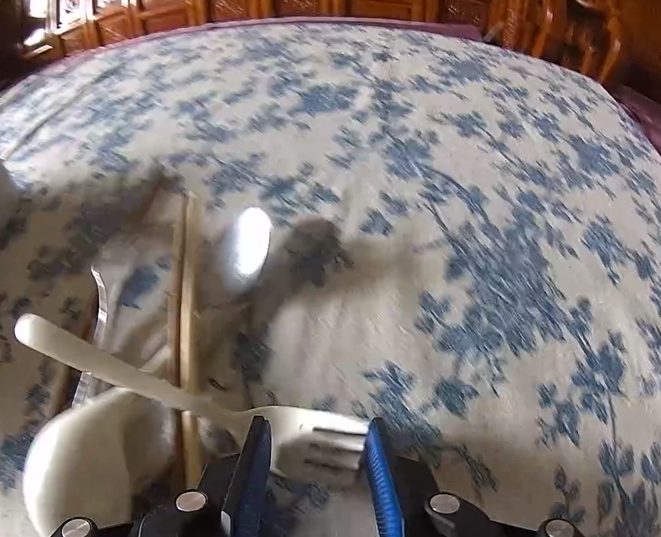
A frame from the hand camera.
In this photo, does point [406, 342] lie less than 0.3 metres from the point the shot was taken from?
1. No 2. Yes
2
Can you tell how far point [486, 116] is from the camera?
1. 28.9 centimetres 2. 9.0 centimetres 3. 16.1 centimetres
1
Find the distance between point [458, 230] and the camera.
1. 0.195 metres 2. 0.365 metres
1
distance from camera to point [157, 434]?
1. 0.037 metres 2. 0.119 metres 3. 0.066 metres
2
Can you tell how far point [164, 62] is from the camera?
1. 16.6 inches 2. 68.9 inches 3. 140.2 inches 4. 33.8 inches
1
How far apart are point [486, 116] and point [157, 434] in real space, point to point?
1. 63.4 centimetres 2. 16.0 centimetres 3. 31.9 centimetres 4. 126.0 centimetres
3
